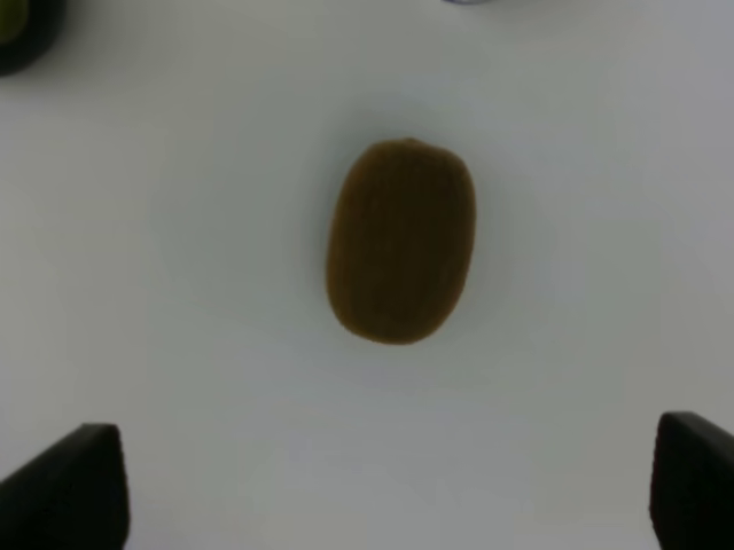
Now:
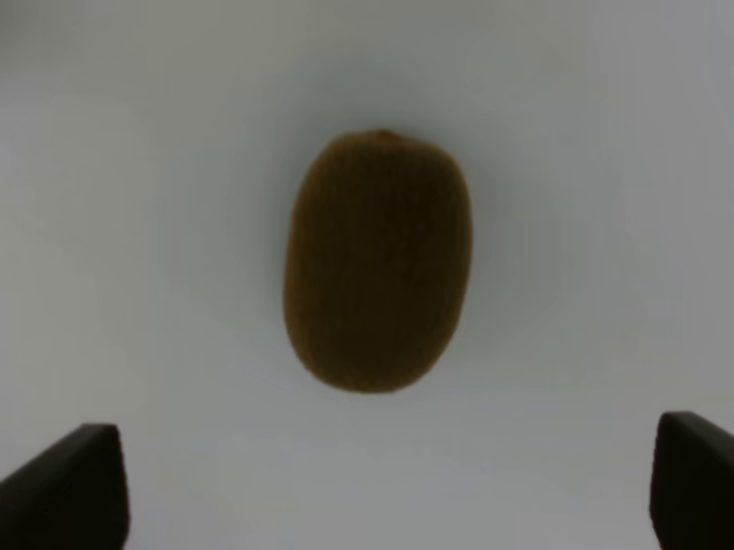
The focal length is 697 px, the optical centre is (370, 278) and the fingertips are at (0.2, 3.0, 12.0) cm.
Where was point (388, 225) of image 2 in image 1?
[417, 205]
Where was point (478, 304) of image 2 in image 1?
[475, 284]
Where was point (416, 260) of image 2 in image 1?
[437, 232]
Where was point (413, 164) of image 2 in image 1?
[436, 158]
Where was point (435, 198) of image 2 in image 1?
[453, 185]
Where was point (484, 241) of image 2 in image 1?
[482, 233]
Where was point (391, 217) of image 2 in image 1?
[420, 198]
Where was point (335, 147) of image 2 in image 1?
[375, 147]
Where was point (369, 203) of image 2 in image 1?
[404, 187]
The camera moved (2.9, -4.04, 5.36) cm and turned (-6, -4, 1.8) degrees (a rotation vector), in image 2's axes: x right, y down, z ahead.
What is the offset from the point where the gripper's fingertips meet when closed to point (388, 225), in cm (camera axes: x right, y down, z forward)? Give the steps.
In image 1: (417, 205)
Lens distortion: small
Without the rotation = (417, 205) rotated by (6, 4, -1.8) degrees = (464, 127)
Parallax in y = 127 - 225 = -98 px
Pixels from centre = 127 - 278 = -151 px
Depth = (focal length · move down - pixels from centre · move ahead) / parallax = (697 · (-4.04) - (-151) · 5.36) / (-98) = (-2815.88 - (-809.36)) / (-98) = -2006.52 / (-98) = 20.5 cm
Right of the camera = (x - centre x) · depth / focal length = (388 - 370) · 20.5 / 697 = 0.5 cm
Down from the camera = (y - centre y) · depth / focal length = (225 - 278) · 20.5 / 697 = -1.6 cm
From the fingertips = (right, down, depth) - fingertips = (0.5, -1.6, 20.5) - (0.2, 3.0, 12.0) = (0.3, -4.6, 8.5) cm
Between the fingers? no
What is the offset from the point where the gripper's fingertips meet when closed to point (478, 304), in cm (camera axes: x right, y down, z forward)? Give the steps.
In image 1: (475, 284)
Lens distortion: small
Without the rotation = (475, 284) rotated by (6, 4, -1.8) degrees = (525, 206)
Parallax in y = 206 - 304 = -98 px
Pixels from centre = 206 - 278 = -72 px
Depth = (focal length · move down - pixels from centre · move ahead) / parallax = (697 · (-4.04) - (-72) · 5.36) / (-98) = (-2815.88 - (-385.92)) / (-98) = -2429.96 / (-98) = 24.8 cm
Right of the camera = (x - centre x) · depth / focal length = (478 - 370) · 24.8 / 697 = 3.8 cm
Down from the camera = (y - centre y) · depth / focal length = (304 - 278) · 24.8 / 697 = 0.9 cm
From the fingertips = (right, down, depth) - fingertips = (3.8, 0.9, 24.8) - (0.2, 3.0, 12.0) = (3.6, -2.1, 12.8) cm
Between the fingers? no
